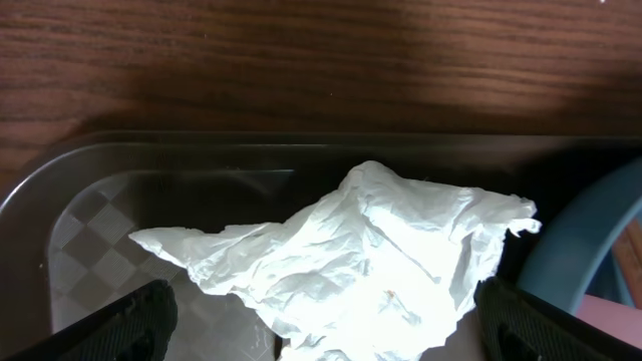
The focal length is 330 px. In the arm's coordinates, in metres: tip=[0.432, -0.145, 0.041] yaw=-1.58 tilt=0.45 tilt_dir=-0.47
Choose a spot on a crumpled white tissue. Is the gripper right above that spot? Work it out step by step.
Crumpled white tissue: at (371, 262)
Spot straight below the gripper: (305, 265)
Gap right in the image: about 0.025 m
Gap up in the image: about 0.000 m
Image right, in the arm's axes = (cos(yaw), sin(yaw)) = (cos(-1.58), sin(-1.58)) = (-0.009, -1.000)
Image up, in the arm's axes = (-sin(yaw), cos(yaw)) = (1.000, -0.009)
Move = gap right * image right + gap up * image up = 0.025 * (-0.009, -1.000) + 0.000 * (1.000, -0.009) = (0.000, -0.025) m
New position = tip + move = (0.432, -0.145) + (0.000, -0.025) = (0.432, -0.170) m
Length of the move = sqrt(0.000^2 + (-0.025)^2) = 0.025 m
Lined up (within 0.02 m)? 0.025 >= 0.02, so no
